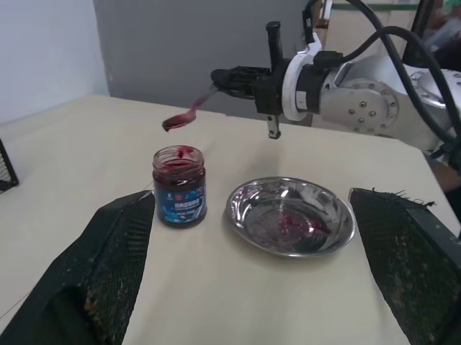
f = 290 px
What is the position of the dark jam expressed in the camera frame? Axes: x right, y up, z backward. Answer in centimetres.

[-5.2, 0.0, -28.4]

